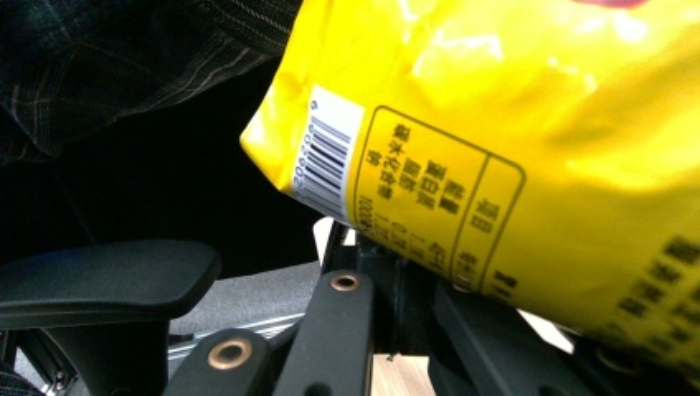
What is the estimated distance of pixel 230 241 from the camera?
1.034 metres

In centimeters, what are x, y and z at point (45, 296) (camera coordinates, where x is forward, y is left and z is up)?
(28.2, 24.1, -7.8)

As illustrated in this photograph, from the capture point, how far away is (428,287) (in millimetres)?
83

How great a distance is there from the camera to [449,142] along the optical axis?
0.058 meters

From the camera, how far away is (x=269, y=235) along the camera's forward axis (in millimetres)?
1062

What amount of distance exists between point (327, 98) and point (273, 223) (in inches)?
39.62

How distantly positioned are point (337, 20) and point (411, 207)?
3.7 centimetres

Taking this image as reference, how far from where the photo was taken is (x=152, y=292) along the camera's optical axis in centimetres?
27.7

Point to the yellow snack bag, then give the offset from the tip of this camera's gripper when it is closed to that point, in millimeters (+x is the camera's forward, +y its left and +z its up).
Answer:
(529, 149), offset (-59, -18, 14)

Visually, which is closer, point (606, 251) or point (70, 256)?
point (606, 251)

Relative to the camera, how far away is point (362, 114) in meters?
0.066

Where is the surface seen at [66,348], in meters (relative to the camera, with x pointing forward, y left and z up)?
(0.318, 0.252, -0.135)

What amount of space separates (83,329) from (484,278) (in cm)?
36.3

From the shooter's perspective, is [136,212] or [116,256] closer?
[116,256]

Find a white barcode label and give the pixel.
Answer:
(326,157)

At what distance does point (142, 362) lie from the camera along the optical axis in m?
0.331

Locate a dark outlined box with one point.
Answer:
[438, 193]

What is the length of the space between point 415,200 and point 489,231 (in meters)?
0.014

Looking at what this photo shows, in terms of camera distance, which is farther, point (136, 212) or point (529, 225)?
point (136, 212)

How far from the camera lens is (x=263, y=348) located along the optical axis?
5.7 centimetres
